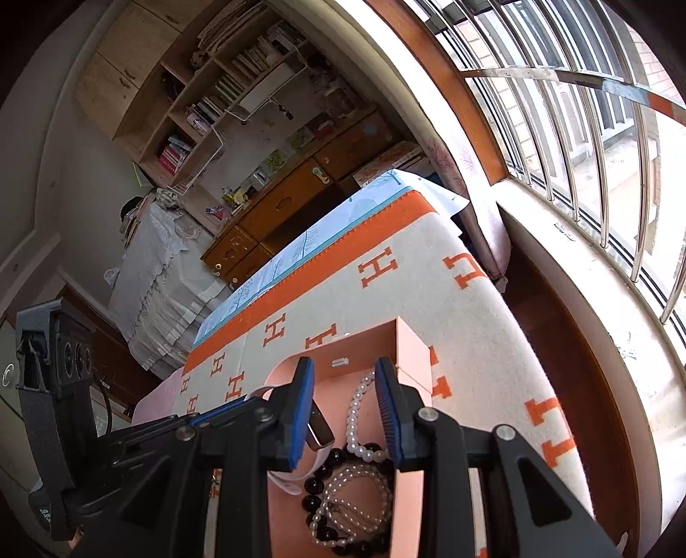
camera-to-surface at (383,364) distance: 113 mm
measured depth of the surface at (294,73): 882 mm
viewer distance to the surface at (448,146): 533 mm
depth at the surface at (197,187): 1459 mm
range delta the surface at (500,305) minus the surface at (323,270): -206 mm
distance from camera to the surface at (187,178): 1358 mm
